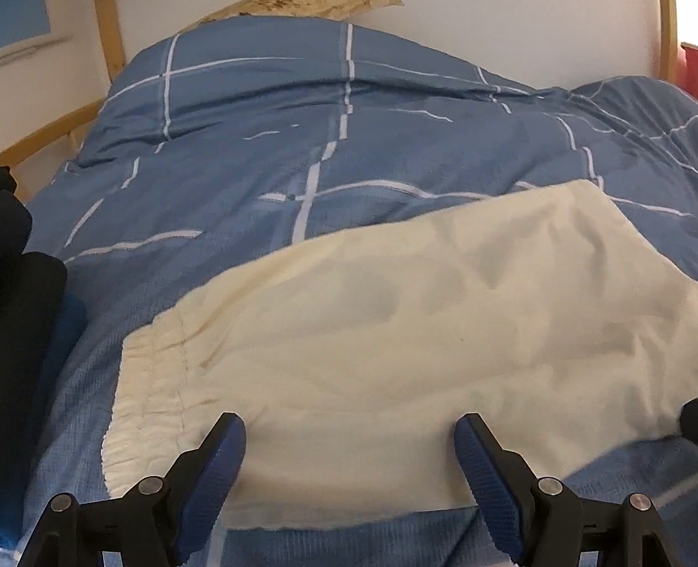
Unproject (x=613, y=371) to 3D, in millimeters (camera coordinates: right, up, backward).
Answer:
(135, -40, -132)

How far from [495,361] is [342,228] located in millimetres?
138

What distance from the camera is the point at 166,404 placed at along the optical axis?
12.7 centimetres

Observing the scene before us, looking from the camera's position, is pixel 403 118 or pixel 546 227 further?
pixel 403 118

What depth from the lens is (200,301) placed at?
17.1 centimetres

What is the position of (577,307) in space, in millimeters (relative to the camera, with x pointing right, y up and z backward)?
(138, -10, -174)

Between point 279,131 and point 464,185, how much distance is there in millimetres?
287

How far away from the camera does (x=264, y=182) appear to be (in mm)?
293

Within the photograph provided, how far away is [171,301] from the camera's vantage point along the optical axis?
20.6cm

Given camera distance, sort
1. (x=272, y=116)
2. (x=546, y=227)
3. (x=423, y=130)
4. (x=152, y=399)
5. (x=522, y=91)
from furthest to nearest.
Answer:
1. (x=522, y=91)
2. (x=272, y=116)
3. (x=423, y=130)
4. (x=546, y=227)
5. (x=152, y=399)

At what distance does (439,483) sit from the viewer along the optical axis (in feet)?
0.373

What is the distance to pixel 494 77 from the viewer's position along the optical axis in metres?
0.700

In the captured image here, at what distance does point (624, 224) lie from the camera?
23.5 cm

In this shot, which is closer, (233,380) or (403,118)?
(233,380)

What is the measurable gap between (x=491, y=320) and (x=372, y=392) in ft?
0.248

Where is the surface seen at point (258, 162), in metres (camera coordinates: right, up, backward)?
(-0.096, 0.132, -0.344)

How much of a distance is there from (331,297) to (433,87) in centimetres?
60.7

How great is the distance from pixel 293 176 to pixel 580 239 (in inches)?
9.46

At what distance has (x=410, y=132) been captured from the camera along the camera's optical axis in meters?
0.359

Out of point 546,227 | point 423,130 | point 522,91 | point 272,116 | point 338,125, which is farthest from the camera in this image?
point 522,91

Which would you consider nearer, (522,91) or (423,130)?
(423,130)

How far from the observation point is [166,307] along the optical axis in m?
0.201

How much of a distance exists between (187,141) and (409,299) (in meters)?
0.503
